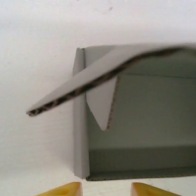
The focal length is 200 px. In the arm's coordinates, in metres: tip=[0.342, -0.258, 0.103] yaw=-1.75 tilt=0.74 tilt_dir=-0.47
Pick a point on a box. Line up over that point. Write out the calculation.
Box: at (148, 125)
Where the gripper would land: (87, 181)
Gap right in the picture ≈ 0.062 m
Gap up in the picture ≈ 0.053 m
Picture right, in the arm's axes = (cos(yaw), sin(yaw)) = (cos(-1.75), sin(-1.75)) = (-0.178, -0.984)
Picture up, in the arm's axes = (-sin(yaw), cos(yaw)) = (0.984, -0.178)
Move = gap right × picture right + gap up × picture up = 0.062 × (-0.178, -0.984) + 0.053 × (0.984, -0.178) = (0.041, -0.070) m
New position = tip + move = (0.342, -0.258) + (0.041, -0.070) = (0.383, -0.328) m
Distance to move = √(0.041² + (-0.070)²) = 0.081 m
Already lined up (within 0.02 m)? 0.081 ≥ 0.02, so no
